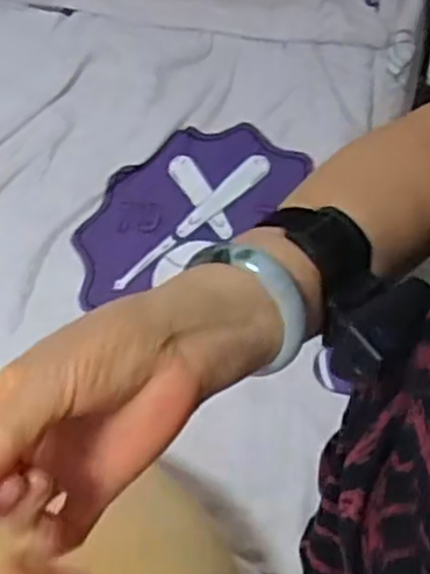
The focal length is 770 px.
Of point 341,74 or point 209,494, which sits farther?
point 341,74

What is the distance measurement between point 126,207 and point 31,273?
0.154 meters

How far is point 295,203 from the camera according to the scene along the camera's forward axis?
41.1cm

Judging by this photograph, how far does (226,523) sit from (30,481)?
0.627 metres

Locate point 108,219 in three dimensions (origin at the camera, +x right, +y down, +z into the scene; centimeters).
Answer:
(-14.3, -9.3, 104.9)

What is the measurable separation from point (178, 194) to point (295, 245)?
27.60 inches

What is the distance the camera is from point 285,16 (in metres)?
1.114

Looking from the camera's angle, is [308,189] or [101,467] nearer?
[101,467]

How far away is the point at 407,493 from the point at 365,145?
0.195 m

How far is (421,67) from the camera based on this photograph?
1.137m

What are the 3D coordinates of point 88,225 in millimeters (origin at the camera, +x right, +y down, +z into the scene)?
(-168, -83, 1042)

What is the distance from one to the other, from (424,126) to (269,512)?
1.912ft

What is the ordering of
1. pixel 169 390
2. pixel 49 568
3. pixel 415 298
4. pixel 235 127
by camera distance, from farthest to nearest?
pixel 235 127, pixel 415 298, pixel 169 390, pixel 49 568

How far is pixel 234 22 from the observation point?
1.133 metres

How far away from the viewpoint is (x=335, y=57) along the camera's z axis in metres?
1.097

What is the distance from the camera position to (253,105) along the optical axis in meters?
1.088

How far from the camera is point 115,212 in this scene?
105.3 cm

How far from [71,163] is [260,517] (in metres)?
0.549

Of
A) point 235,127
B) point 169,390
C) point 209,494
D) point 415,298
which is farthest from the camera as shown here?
point 235,127

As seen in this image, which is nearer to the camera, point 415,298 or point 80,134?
point 415,298

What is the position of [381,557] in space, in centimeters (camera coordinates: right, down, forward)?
(8.4, 13.5, 38.8)

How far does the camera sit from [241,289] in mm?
358

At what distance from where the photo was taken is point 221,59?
112.3 cm
